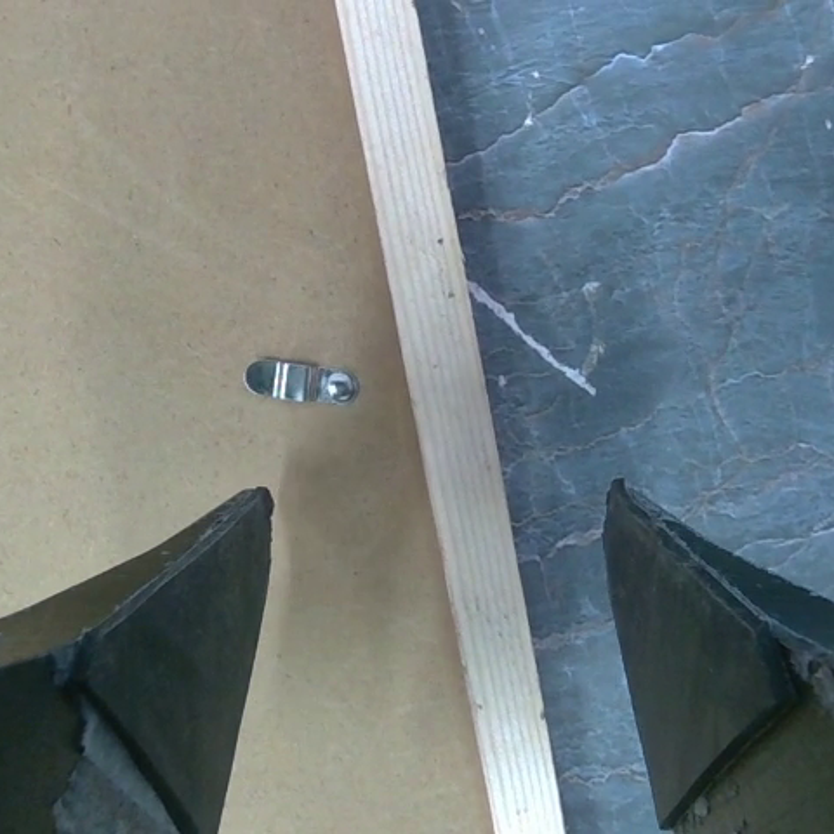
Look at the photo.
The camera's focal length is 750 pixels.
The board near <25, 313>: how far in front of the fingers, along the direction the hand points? 4 centimeters
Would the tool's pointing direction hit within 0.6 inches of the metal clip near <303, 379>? nope
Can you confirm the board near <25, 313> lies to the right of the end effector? nope
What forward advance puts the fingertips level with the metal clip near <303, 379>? 3 centimeters
